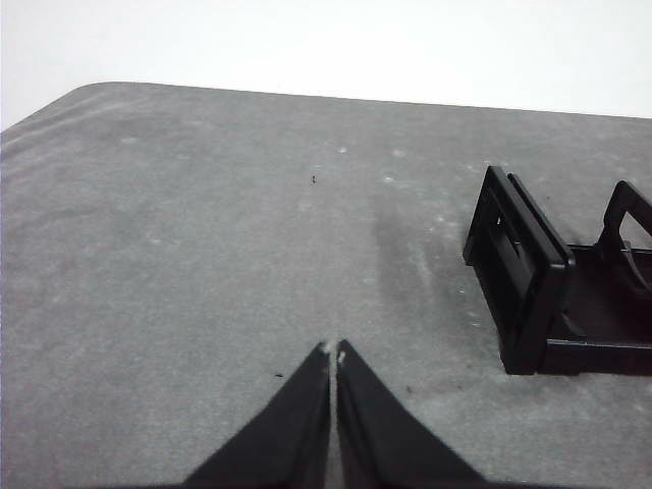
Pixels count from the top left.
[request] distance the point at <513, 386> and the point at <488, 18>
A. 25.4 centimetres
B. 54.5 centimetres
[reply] B. 54.5 centimetres
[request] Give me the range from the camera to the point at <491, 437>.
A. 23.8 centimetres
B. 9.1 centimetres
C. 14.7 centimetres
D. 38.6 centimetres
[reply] A. 23.8 centimetres
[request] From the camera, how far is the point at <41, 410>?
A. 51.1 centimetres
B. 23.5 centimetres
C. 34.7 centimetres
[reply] B. 23.5 centimetres
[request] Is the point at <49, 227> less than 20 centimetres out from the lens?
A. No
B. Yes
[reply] A. No
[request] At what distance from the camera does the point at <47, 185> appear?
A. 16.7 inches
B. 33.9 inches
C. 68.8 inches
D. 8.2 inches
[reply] A. 16.7 inches
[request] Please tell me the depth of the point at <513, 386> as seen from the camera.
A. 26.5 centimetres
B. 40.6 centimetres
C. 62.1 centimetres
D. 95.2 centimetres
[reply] A. 26.5 centimetres
